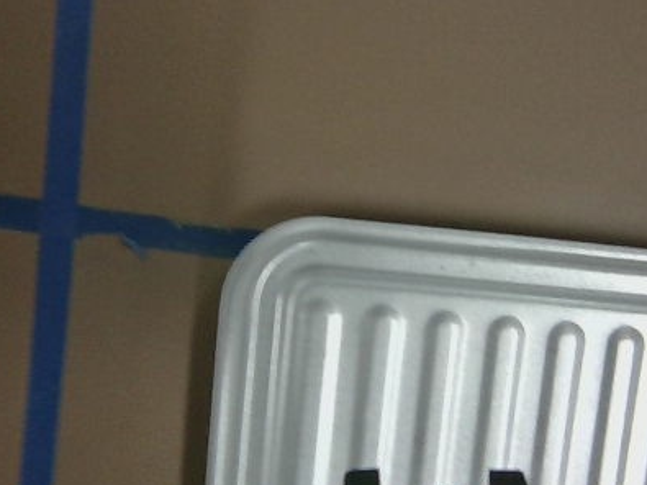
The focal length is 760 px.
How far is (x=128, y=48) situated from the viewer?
0.225 metres

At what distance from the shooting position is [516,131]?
23.2 cm

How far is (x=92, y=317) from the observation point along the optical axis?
0.765ft

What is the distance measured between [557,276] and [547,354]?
25 mm

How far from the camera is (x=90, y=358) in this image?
23.5 centimetres

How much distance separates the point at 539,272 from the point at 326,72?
0.090 m

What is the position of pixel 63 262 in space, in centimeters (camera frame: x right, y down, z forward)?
(-7.7, 0.6, 23.1)

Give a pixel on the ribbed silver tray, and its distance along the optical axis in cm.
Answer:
(538, 344), 23.8 cm

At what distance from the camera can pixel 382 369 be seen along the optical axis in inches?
9.33

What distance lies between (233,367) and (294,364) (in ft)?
0.062

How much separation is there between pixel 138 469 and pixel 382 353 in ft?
0.273

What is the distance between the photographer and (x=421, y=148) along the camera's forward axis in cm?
23.2

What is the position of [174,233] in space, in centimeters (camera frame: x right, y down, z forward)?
(-4.4, -0.3, 23.1)

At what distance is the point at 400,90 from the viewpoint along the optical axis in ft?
0.753

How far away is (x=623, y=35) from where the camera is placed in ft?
0.756
